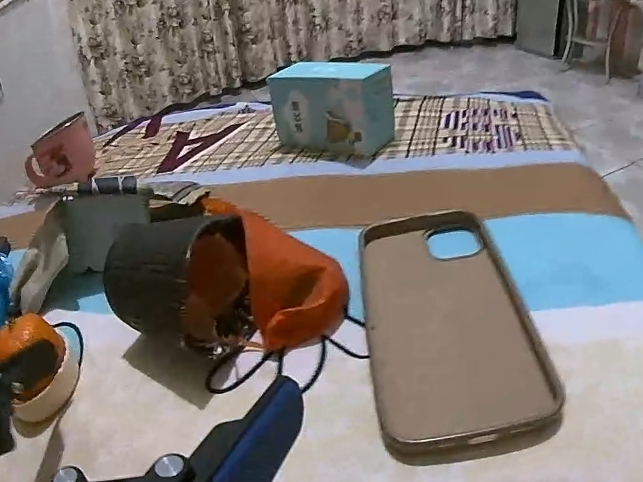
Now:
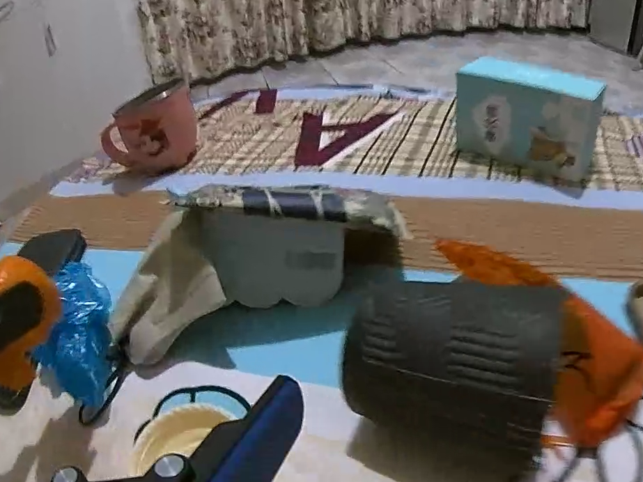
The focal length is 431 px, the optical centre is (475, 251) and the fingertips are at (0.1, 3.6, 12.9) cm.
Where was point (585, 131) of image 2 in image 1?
[362, 108]
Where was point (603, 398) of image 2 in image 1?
[282, 307]
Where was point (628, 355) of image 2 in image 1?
[301, 268]
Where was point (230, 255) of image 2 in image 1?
[81, 232]
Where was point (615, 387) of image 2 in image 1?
[292, 298]
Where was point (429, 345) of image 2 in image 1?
[134, 254]
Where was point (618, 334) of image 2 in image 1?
[306, 256]
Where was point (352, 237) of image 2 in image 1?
[154, 211]
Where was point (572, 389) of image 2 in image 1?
[262, 302]
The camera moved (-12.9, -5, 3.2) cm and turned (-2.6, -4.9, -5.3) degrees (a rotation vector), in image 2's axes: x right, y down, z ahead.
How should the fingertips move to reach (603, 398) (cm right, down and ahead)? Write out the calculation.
In image 1: (282, 307)
Lens distortion: too large to triangulate
Depth ≈ 15.8 cm
Right of the camera ≈ 5.1 cm
Down from the camera ≈ 5.8 cm
Offset = (right, down, depth) - fingertips = (5.1, 5.8, 15.8) - (0.1, 3.6, 12.9) = (5.0, 2.2, 2.9) cm
Between the fingers? no
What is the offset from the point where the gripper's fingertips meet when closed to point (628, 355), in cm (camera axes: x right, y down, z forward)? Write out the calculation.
In image 1: (301, 268)
Lens distortion: too large to triangulate
Depth ≈ 16.4 cm
Right of the camera ≈ 6.3 cm
Down from the camera ≈ 4.3 cm
Offset = (right, down, depth) - fingertips = (6.3, 4.3, 16.4) - (0.1, 3.6, 12.9) = (6.2, 0.7, 3.5) cm
Between the fingers? no
